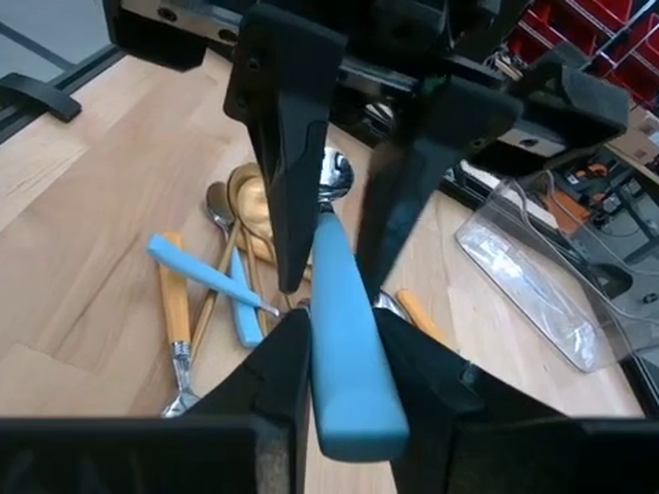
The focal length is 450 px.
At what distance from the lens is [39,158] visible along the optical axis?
0.31 m

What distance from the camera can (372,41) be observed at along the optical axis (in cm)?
15.3

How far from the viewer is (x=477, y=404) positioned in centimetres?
6.3

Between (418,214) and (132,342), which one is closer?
(418,214)

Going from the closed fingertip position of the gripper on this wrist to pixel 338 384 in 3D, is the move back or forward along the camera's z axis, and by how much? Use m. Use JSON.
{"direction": "back", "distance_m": 0.030}

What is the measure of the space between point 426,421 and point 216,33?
0.14 meters

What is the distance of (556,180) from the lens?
3.17 m

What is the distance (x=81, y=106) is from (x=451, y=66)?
33.3 centimetres

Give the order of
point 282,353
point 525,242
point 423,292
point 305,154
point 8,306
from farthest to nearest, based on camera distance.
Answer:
1. point 525,242
2. point 423,292
3. point 8,306
4. point 305,154
5. point 282,353

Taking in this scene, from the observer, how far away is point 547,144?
7.12 inches

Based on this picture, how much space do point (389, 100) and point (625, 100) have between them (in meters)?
0.08

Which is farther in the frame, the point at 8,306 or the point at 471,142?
the point at 8,306

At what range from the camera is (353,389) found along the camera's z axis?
3.10 inches

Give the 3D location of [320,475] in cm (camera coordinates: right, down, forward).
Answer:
(-0.6, 14.1, 27.2)

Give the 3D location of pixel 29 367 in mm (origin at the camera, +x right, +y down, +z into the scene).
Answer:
(-156, 62, 217)

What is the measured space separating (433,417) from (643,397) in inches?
25.41

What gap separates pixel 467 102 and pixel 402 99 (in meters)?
0.03

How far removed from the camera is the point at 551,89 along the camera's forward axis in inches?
6.24

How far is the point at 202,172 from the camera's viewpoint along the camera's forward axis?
39.9 centimetres

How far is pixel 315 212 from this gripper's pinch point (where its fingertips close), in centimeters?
4.2

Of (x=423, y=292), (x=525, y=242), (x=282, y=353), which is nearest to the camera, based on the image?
(x=282, y=353)

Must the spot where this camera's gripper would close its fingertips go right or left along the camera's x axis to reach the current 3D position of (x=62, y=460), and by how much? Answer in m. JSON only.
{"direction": "left", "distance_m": 0.023}

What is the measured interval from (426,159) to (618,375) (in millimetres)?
588

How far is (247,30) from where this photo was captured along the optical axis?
0.13 m

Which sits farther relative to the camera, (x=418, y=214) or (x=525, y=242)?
(x=525, y=242)

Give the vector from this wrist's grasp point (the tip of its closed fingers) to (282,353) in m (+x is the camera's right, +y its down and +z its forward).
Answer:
(-0.011, 0.000, -0.032)

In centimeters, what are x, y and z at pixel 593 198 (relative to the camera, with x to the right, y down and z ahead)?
(179.0, -33.2, 314.2)
